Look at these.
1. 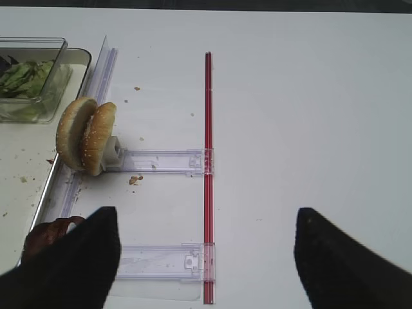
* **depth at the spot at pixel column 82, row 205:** 374 mm
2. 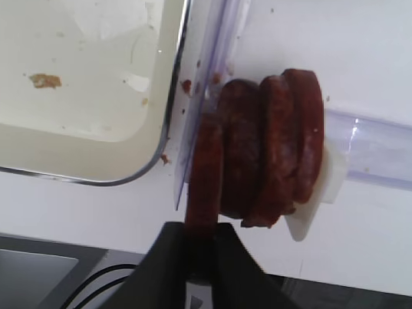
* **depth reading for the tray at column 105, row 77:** 171 mm
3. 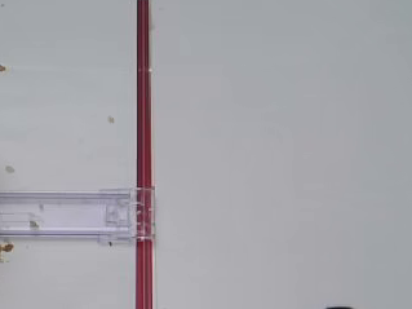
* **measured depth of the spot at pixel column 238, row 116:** 477 mm
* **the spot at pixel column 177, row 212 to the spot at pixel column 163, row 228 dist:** 16 mm
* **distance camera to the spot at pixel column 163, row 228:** 407 mm
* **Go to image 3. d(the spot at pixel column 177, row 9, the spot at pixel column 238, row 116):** 131 mm
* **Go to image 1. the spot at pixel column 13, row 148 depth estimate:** 419 mm
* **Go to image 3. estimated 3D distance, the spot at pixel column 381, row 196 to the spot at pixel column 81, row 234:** 203 mm
